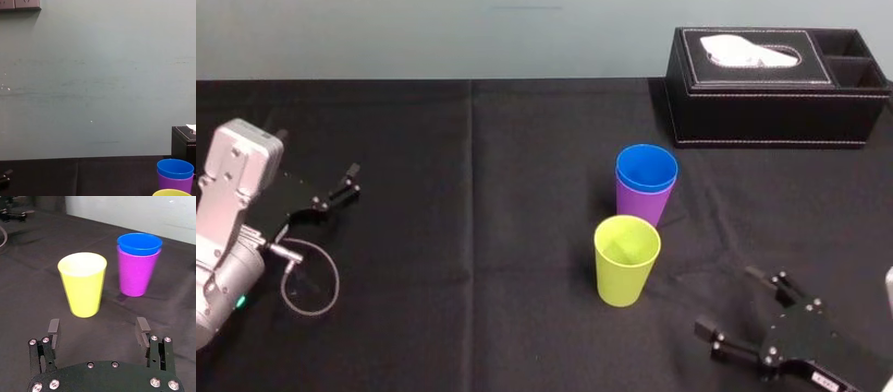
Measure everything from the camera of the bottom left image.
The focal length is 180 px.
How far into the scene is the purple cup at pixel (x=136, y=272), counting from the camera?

10.6 inches.

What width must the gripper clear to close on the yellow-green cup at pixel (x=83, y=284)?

2.2 inches.

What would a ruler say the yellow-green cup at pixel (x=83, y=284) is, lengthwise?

3.8 inches.

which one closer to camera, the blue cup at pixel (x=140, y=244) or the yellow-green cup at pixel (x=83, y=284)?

The yellow-green cup.

